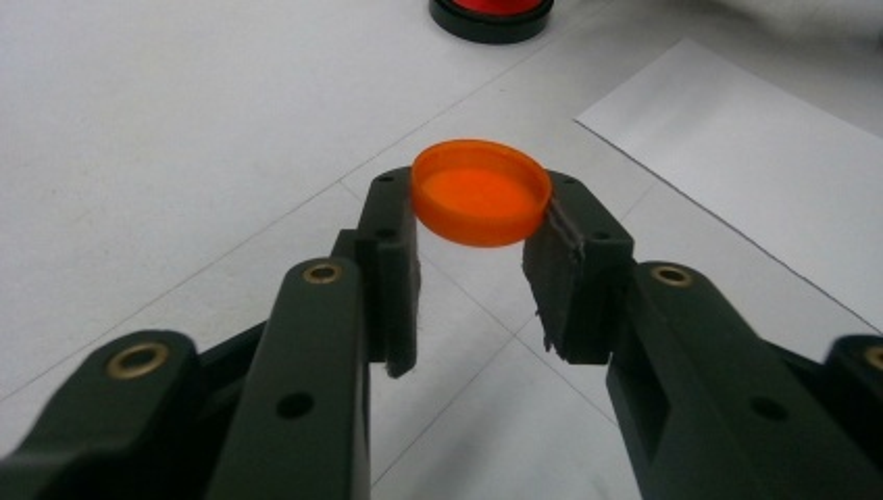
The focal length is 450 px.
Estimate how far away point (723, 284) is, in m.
0.164
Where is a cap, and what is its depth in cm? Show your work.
Position in the image: (480, 192)
Endpoints: (413, 193), (550, 193)
Size in pixels = 550 - 413 = 137 px
Physical size ≈ 3.2 cm
Distance = focal length * physical size / size in pixels = 450 * 3.2 / 137 = 10.5 cm
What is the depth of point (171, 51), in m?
0.216
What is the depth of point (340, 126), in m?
0.196
